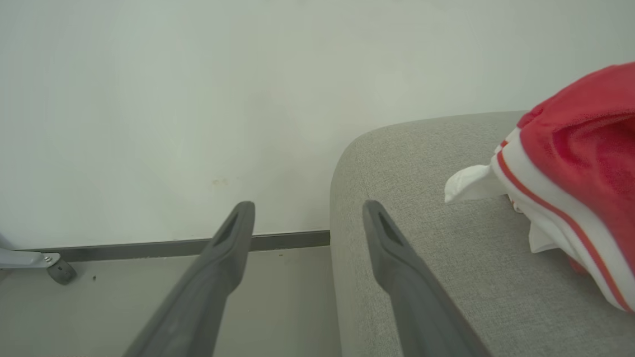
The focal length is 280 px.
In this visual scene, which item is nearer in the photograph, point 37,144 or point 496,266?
point 496,266

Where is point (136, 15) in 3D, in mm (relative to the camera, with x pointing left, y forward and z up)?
(268, 416, 241)

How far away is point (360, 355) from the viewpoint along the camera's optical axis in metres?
0.210

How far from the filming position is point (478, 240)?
20.2cm

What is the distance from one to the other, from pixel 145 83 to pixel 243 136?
0.177 metres

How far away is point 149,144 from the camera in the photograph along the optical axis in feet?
1.723

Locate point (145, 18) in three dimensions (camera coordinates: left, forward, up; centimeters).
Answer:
(25.6, 41.8, 23.9)

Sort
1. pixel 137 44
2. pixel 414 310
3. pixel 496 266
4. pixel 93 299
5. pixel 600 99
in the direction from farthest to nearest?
pixel 93 299, pixel 137 44, pixel 496 266, pixel 600 99, pixel 414 310

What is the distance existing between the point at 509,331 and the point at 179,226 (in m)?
0.654

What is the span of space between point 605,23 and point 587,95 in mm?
488

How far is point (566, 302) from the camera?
0.493 feet

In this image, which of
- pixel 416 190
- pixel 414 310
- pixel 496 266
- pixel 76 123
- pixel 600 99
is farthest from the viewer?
pixel 76 123

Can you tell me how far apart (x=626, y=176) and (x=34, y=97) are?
0.744 metres

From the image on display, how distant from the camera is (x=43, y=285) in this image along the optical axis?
2.072 ft

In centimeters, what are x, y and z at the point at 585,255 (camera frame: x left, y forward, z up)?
(-13.5, 12.7, -3.8)

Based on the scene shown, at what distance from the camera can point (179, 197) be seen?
23.26 inches

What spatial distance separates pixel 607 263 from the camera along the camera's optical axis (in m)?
0.122

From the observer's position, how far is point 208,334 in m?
0.067

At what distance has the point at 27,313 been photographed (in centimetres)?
56.7

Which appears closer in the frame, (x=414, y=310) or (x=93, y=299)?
(x=414, y=310)

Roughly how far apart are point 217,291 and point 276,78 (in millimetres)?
435

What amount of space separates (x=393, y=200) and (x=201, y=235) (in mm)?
532

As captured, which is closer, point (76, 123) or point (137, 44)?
point (137, 44)
